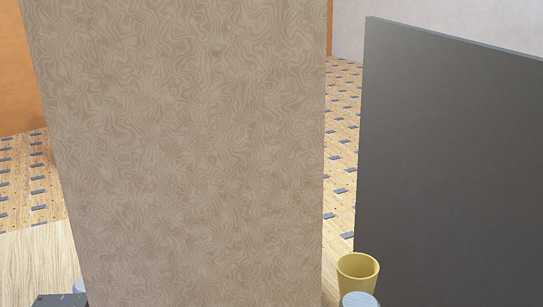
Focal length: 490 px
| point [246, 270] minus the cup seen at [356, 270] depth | -39.5 centimetres |
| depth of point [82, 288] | 67.9 centimetres |
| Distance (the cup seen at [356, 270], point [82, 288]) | 43.3 centimetres |
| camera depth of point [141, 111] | 37.6 centimetres |
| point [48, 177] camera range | 267.3 centimetres |
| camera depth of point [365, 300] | 64.3 centimetres |
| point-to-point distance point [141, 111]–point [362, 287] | 52.7 centimetres |
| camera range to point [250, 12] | 34.6 centimetres |
